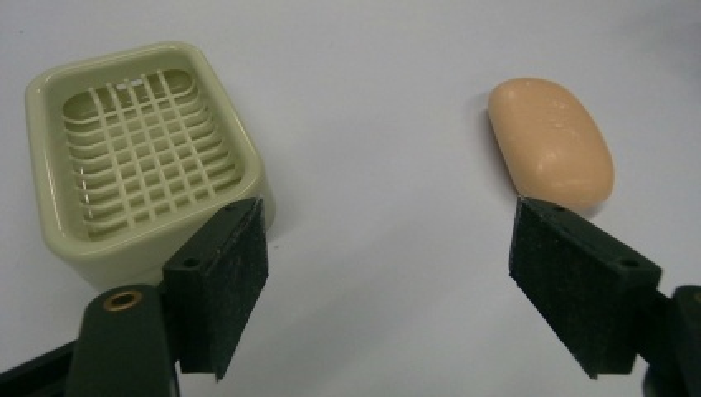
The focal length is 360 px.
the oval peach-coloured soap bar physical width (millimeters): 54
the oval peach-coloured soap bar z distance from camera (millimeters): 182
